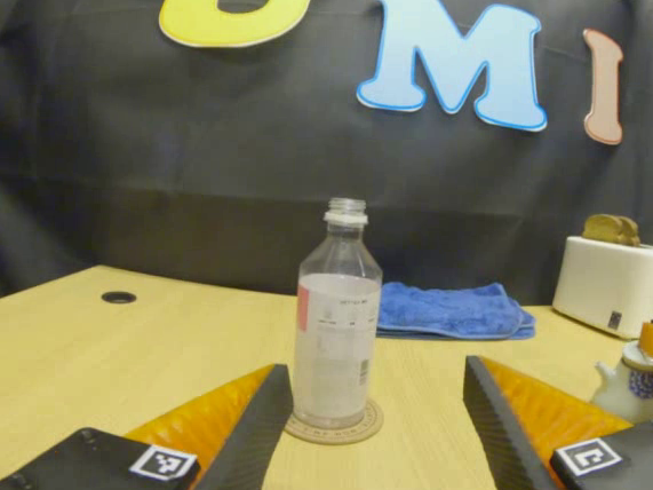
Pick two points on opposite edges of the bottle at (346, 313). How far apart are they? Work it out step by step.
True size ≈ 5.9 cm
Edges: (297, 309), (376, 317)
Size in the image = √((376 - 297)² + (317 - 309)²) = 79 px
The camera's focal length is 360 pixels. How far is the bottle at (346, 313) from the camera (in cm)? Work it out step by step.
Depth = focal length × true size / size in the image = 360 × 5.9 / 79 = 26.9 cm
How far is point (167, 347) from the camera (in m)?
0.37
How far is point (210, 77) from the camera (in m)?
0.59
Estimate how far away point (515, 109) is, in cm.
65.6
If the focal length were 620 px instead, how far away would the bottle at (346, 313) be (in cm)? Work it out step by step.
Depth = focal length × true size / size in the image = 620 × 5.9 / 79 = 46.3 cm
